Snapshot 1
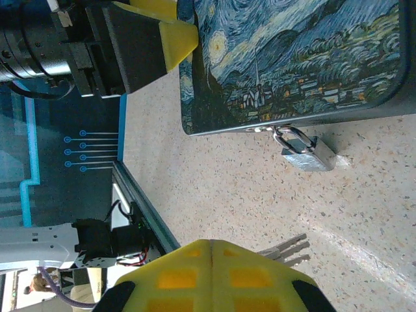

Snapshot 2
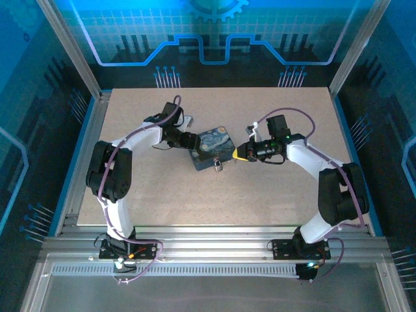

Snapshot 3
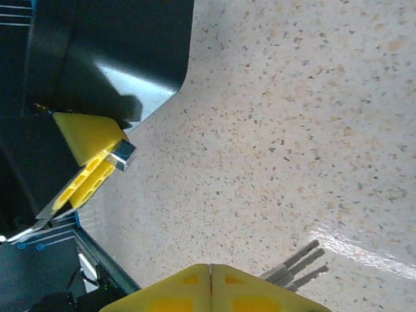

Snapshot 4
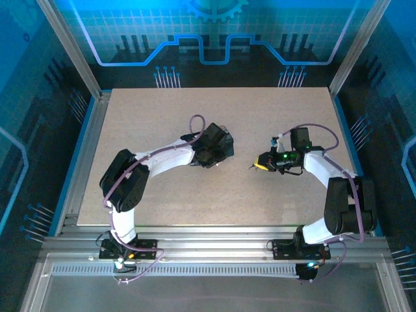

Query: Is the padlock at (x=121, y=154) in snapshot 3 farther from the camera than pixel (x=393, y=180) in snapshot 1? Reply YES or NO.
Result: YES
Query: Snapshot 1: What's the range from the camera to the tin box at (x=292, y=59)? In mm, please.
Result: 128
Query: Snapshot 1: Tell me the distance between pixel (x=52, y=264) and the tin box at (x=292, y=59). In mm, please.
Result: 482
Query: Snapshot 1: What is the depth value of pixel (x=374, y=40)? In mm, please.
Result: 97
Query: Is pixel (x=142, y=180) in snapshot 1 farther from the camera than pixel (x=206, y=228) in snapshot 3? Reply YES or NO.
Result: YES
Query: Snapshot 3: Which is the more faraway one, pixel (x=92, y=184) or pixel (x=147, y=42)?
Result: pixel (x=92, y=184)
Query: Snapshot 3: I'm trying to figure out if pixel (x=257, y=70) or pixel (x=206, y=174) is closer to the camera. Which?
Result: pixel (x=257, y=70)
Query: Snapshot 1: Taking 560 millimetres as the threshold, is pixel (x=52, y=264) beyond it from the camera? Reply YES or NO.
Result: NO
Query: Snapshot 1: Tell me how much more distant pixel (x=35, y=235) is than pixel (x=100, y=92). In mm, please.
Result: 222
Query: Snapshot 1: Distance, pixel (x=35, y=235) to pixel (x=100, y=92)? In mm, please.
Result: 350
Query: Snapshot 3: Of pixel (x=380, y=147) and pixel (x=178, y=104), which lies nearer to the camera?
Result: pixel (x=380, y=147)
